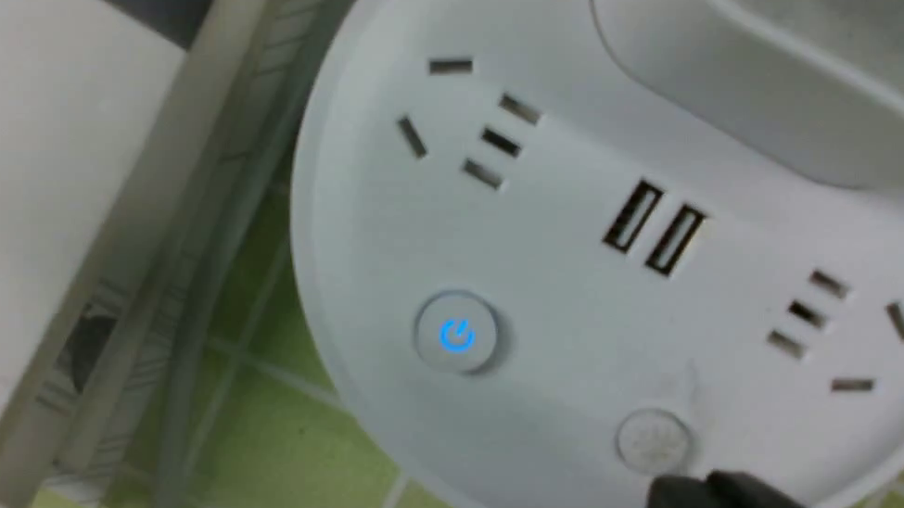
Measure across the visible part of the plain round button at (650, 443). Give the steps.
True size ≈ 1.4 cm
Endpoints: (615, 443), (691, 443)
Apparent size = 691 − 615 = 76 px
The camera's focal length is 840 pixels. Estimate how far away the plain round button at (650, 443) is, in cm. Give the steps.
Distance from the camera = focal length × true size ÷ apparent size = 840 × 1.4 ÷ 76 = 15.5 cm
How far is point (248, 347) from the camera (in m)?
0.19
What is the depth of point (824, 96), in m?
0.10
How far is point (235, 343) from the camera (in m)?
0.19
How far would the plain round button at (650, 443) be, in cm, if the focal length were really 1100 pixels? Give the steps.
Distance from the camera = focal length × true size ÷ apparent size = 1100 × 1.4 ÷ 76 = 20.3 cm
